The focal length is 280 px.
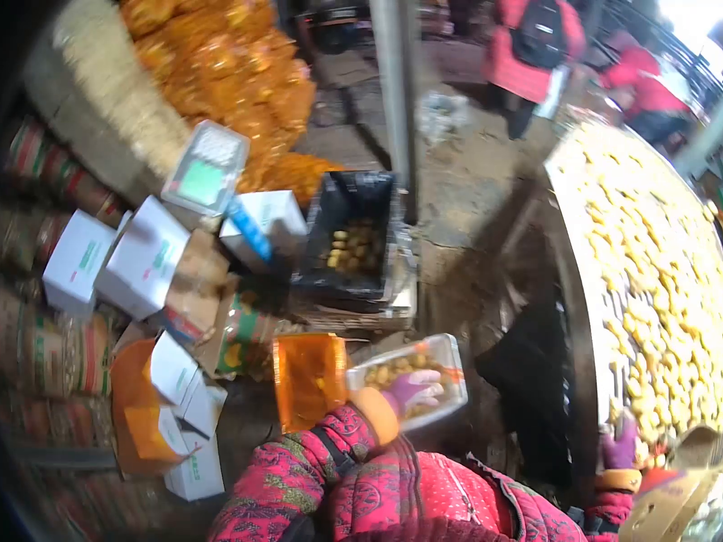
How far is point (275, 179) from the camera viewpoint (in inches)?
56.88

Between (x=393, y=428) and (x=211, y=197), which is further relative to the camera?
(x=211, y=197)

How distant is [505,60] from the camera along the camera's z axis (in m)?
1.05

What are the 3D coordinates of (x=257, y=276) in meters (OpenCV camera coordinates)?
(-0.541, 0.024, 1.375)

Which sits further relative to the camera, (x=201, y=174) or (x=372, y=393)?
(x=201, y=174)

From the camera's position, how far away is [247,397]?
130.1cm

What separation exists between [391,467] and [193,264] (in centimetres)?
118.8

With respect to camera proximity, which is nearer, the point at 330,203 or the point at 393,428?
the point at 393,428

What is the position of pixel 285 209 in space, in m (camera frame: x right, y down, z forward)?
(-0.338, -0.267, 1.171)

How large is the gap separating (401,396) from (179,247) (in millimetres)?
1076

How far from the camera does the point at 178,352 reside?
1.02 m

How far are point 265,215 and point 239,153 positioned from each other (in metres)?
0.53

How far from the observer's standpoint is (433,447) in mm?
1156

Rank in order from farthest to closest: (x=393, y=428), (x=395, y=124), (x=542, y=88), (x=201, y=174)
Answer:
(x=542, y=88) > (x=395, y=124) > (x=201, y=174) > (x=393, y=428)

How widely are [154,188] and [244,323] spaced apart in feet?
2.35

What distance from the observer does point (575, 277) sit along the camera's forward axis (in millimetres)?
492

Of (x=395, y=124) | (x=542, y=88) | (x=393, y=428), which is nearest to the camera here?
(x=393, y=428)

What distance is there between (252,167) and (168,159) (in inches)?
28.67

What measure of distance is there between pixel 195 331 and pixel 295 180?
2.961 ft

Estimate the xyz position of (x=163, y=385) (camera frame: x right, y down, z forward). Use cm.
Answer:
(-91.6, 50.4, 94.7)

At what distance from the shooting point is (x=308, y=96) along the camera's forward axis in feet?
6.11

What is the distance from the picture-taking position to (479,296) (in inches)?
51.52

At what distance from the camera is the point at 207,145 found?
532 mm
